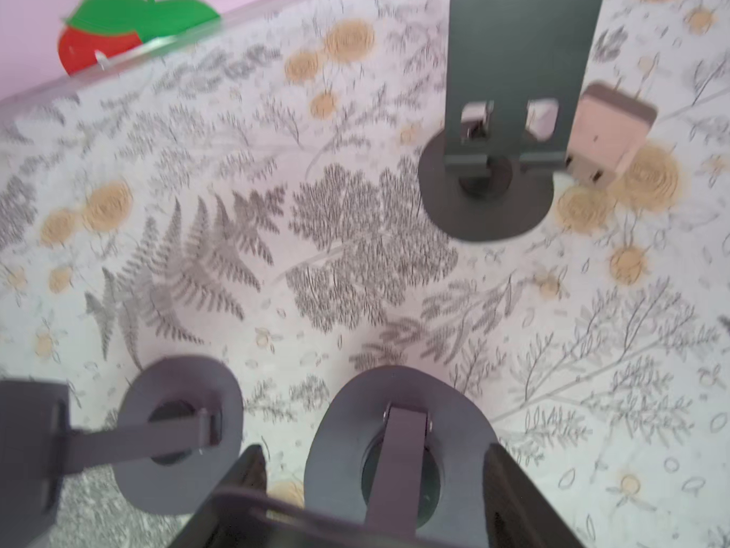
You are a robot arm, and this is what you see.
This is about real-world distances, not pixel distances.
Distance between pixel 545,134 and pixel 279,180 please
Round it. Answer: 17 cm.
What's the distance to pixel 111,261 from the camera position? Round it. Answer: 26 cm.
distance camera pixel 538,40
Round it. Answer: 14 cm.
